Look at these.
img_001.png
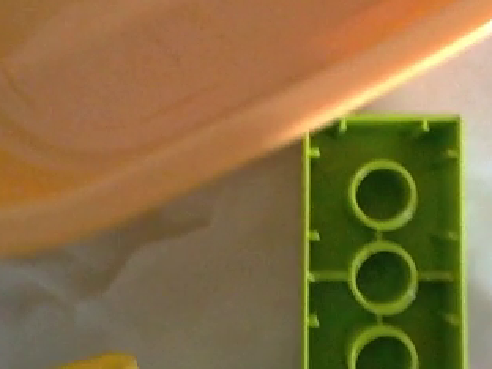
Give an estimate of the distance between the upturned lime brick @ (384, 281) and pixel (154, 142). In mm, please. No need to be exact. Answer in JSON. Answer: {"estimate_mm": 59}
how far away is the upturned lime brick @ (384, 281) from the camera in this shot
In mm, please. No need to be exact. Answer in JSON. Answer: {"estimate_mm": 120}
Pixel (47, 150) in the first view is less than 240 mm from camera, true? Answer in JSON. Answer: {"estimate": true}
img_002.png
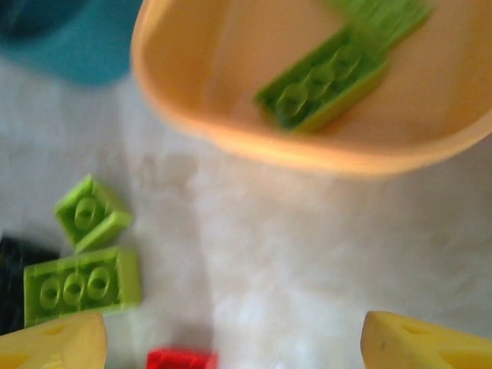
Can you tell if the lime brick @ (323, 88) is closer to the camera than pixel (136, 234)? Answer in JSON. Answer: {"estimate": true}
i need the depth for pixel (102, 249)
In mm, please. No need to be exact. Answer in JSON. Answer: {"estimate_mm": 214}
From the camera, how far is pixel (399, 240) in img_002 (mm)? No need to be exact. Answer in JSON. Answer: {"estimate_mm": 180}
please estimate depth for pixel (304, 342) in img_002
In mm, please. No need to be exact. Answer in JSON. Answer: {"estimate_mm": 178}
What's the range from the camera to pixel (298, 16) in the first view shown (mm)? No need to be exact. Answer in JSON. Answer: {"estimate_mm": 141}
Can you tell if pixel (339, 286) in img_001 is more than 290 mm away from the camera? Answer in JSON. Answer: {"estimate": false}
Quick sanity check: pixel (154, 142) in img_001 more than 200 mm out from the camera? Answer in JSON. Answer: {"estimate": false}
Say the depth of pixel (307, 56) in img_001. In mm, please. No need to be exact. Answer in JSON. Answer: {"estimate_mm": 140}
